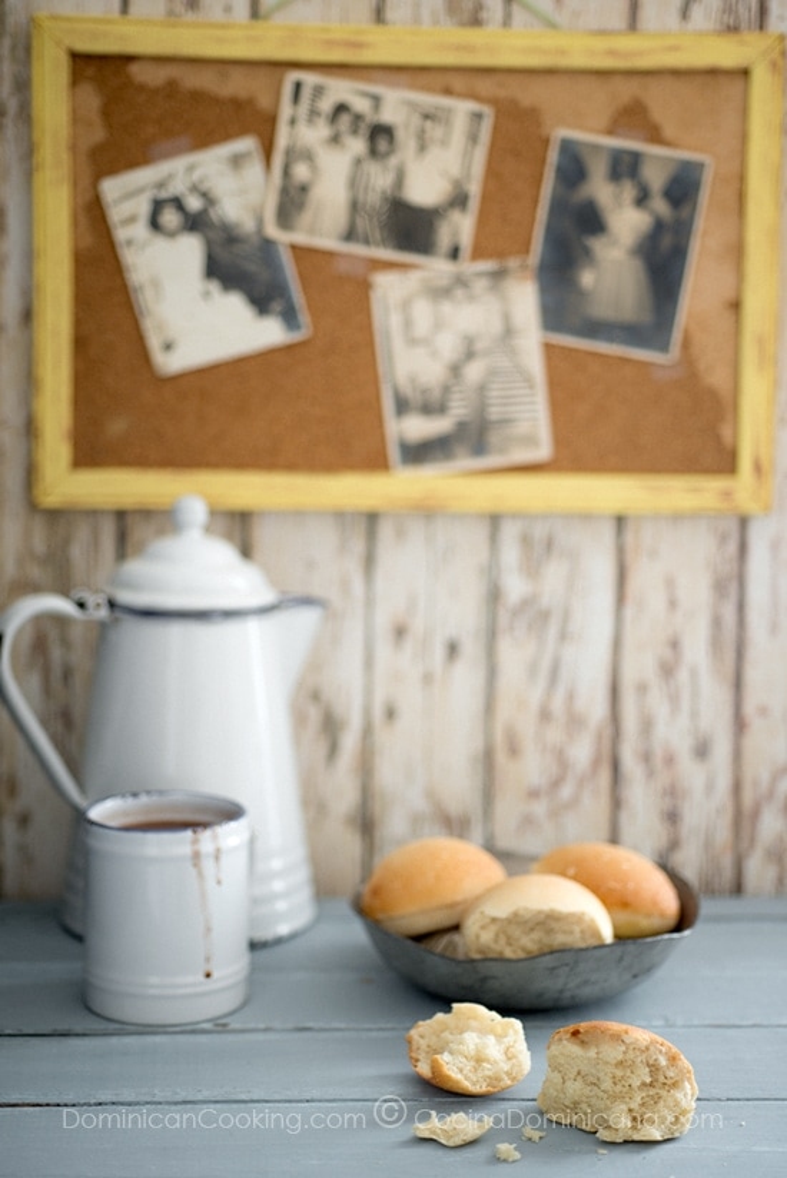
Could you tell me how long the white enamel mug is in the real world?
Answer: 0.12 m.
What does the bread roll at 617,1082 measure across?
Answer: Something like 0.07 m.
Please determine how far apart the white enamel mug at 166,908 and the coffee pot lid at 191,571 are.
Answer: 0.20 m
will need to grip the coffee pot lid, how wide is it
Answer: I'd say 0.08 m.
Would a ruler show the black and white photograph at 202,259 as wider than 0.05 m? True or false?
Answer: True.
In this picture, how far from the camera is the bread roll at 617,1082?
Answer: About 0.88 m from the camera.
